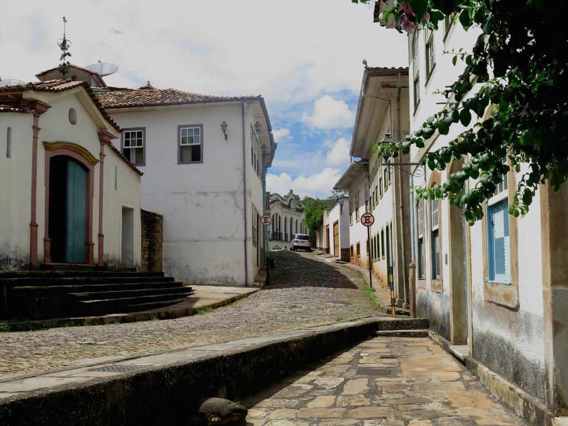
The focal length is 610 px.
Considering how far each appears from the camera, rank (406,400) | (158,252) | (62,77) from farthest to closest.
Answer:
(62,77) → (158,252) → (406,400)

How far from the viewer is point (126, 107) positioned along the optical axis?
71.8 ft

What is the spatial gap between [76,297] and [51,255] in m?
3.00

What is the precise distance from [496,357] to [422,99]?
20.5 ft

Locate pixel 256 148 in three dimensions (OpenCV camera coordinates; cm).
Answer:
(-111, -262, 2491)

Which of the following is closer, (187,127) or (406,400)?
(406,400)

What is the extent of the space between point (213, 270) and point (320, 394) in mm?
15669

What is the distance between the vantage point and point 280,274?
24.8m

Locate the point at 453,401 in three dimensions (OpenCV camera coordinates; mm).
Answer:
(1483, 1648, 5371)

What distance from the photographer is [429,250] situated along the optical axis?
1045cm

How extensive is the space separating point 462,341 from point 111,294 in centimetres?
727

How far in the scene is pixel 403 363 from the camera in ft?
24.9

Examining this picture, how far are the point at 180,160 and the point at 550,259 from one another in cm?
1865

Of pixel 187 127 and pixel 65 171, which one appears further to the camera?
pixel 187 127

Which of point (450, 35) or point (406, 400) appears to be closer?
point (406, 400)

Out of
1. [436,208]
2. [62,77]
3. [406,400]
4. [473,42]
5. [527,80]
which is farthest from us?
[62,77]

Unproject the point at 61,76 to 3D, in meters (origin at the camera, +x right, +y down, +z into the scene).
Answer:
(-9.12, -5.59, 25.19)

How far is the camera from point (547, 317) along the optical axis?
4164 millimetres

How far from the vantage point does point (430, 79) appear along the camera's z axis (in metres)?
10.1

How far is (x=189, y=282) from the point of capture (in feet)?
70.1

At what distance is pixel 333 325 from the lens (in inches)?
383

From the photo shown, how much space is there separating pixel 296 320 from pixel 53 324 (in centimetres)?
447

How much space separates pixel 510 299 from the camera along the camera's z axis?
17.1 feet
